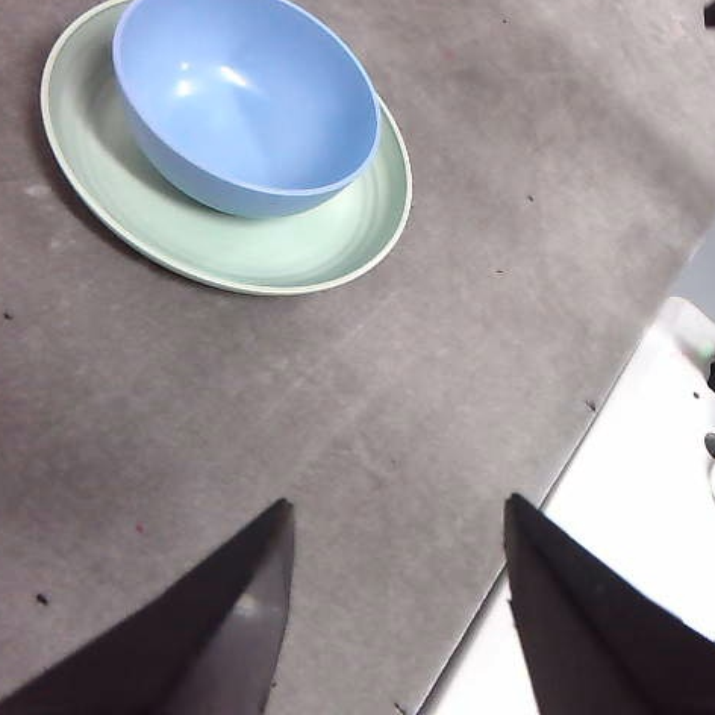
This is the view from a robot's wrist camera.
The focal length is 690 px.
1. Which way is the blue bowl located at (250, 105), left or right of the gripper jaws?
left
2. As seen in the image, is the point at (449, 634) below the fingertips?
yes
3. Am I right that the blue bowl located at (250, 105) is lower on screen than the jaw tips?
no
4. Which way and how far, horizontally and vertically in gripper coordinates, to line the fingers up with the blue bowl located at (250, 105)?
left: 3.6 inches, up: 2.6 inches
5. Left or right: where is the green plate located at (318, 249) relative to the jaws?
left
